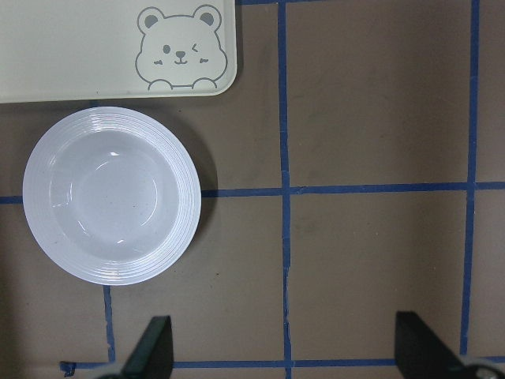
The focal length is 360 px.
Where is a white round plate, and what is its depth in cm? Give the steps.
Location: (113, 197)
Opposite edges: (23, 196), (200, 196)
Size in the image = 200 - 23 = 177 px
True size ≈ 22.1 cm
Depth = focal length · true size / size in the image = 360 · 22.1 / 177 = 44.9 cm
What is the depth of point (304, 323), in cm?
49.6
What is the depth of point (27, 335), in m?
0.508
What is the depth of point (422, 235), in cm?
47.8
